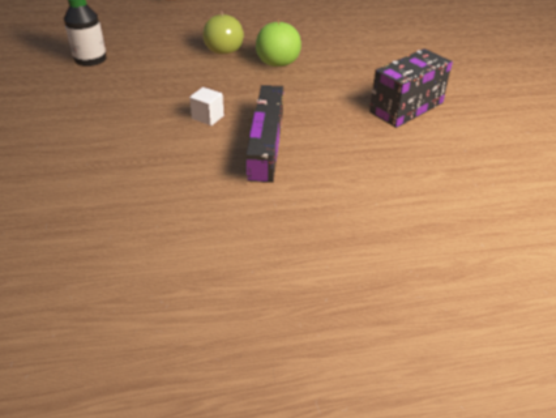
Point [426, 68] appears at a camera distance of 33.2 inches.
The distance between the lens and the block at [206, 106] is 33.1 inches.
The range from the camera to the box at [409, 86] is 32.3 inches.
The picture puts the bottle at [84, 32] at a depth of 37.7 inches.
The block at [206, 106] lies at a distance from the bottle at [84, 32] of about 11.7 inches.
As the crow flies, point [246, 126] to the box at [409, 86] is 10.3 inches.
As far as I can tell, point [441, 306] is 23.9 inches from the camera.
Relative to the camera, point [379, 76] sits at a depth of 33.0 inches.
